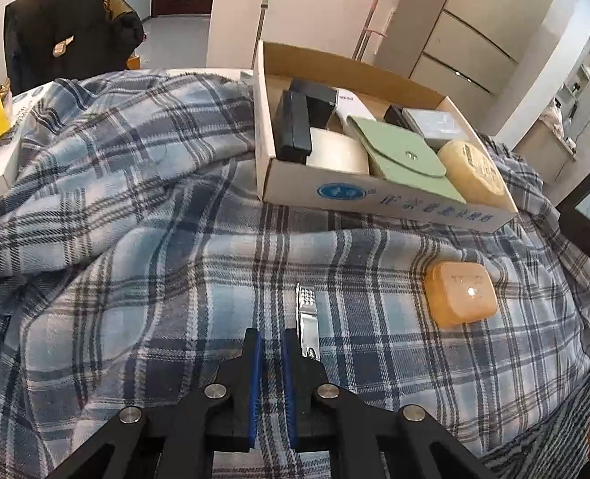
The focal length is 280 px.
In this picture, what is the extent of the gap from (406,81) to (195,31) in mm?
3137

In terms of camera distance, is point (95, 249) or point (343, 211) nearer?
point (95, 249)

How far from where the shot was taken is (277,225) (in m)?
0.17

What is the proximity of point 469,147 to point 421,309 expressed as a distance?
0.16 metres

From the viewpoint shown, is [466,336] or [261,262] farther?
[466,336]

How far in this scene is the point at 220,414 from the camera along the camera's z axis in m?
0.06

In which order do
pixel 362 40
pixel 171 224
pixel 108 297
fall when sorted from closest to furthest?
pixel 108 297 < pixel 171 224 < pixel 362 40

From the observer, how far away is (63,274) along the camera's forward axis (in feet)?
0.34

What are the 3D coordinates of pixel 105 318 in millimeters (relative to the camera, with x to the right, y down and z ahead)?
(-86, 35, 101)

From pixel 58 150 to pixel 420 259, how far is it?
25.6 cm

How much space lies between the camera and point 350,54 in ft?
4.37

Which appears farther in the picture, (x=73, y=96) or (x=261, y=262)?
(x=73, y=96)

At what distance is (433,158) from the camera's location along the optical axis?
0.641ft

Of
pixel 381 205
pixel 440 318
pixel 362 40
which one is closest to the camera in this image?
pixel 440 318

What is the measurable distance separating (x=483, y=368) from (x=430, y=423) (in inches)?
5.71

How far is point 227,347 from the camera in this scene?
11.5 cm

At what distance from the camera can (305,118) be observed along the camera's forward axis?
17.6 centimetres

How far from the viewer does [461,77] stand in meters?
0.98

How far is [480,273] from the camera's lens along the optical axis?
0.560 ft

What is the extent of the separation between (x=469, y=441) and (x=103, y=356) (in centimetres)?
21.7

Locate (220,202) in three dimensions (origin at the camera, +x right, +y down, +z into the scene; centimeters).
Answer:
(-4.4, -2.3, 16.3)

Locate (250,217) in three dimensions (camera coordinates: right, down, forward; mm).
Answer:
(-26, -13, 167)

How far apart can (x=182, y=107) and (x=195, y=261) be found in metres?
0.12
